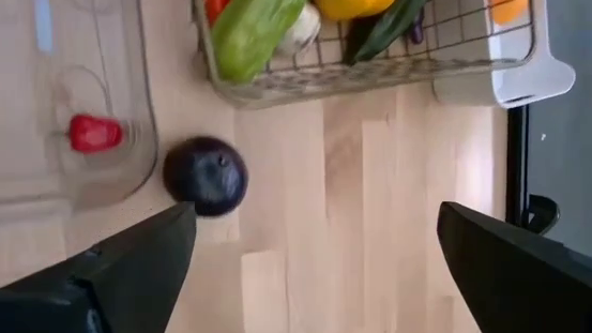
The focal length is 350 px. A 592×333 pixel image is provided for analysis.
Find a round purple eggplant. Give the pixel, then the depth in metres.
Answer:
[206, 173], 0.259 metres

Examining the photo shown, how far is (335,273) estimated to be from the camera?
1.226 feet

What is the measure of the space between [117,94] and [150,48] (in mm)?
47

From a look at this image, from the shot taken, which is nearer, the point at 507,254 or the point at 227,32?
the point at 507,254

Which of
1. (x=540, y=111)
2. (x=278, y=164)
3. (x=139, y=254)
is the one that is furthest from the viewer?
(x=540, y=111)

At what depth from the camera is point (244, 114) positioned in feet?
1.054

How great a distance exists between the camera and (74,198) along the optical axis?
10.49 inches

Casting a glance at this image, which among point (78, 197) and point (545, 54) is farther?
point (545, 54)

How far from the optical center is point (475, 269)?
0.304ft

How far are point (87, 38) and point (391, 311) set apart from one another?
411 mm

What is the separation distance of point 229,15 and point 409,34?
0.214 metres

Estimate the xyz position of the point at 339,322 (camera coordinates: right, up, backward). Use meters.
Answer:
(0.048, -0.171, -0.380)

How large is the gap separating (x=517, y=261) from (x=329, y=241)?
0.295 metres

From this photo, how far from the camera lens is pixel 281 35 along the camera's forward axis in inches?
10.43

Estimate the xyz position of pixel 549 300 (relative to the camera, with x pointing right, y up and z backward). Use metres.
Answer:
(0.052, -0.027, -0.072)

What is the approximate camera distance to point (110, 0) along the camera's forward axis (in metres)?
0.269

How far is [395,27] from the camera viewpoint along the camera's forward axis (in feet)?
1.076

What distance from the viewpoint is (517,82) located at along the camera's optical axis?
442mm
